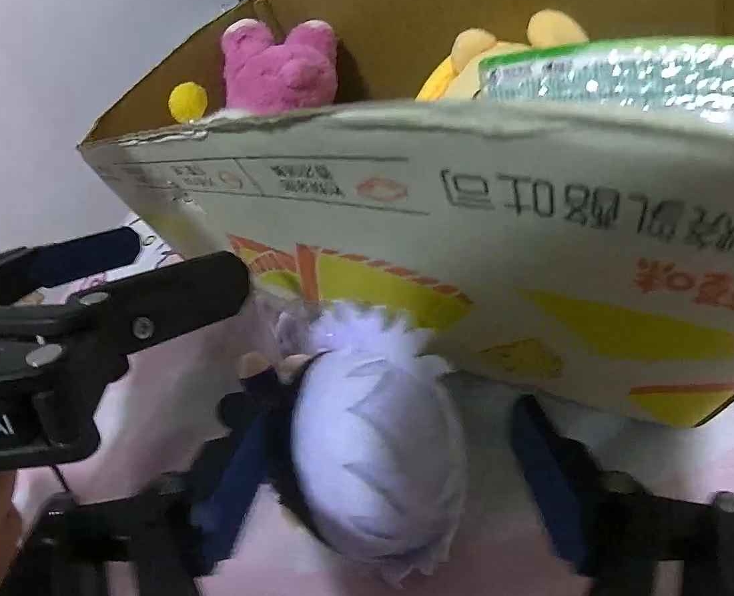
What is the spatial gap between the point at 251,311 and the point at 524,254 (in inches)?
6.32

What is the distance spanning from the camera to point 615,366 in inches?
3.46

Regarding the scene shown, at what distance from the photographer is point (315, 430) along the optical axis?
0.095 m

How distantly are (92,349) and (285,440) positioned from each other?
55mm

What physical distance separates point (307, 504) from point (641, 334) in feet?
0.289

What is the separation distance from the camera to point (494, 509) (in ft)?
0.388

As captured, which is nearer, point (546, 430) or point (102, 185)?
point (546, 430)

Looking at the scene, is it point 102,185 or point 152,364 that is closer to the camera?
point 152,364

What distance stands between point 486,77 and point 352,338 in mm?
75

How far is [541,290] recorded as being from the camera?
0.076 metres

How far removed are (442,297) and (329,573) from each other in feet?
0.360

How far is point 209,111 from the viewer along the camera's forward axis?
19.2 centimetres

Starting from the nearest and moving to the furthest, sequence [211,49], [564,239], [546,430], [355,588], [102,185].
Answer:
[564,239]
[546,430]
[355,588]
[211,49]
[102,185]

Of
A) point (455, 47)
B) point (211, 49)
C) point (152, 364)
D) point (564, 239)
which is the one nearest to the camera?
point (564, 239)

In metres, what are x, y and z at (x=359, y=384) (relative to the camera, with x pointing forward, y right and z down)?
(0.096, -0.002, 0.020)

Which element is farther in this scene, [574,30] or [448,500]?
[574,30]

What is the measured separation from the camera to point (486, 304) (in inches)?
3.60

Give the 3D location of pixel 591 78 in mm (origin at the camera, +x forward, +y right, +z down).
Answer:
(71, 49, -48)

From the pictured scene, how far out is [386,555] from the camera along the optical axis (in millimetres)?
92

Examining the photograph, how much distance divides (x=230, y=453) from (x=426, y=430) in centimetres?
4.5

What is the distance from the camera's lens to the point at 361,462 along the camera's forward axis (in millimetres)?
87

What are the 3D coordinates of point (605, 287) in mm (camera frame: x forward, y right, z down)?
(65, 43, -2)

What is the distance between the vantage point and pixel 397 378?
3.77 inches
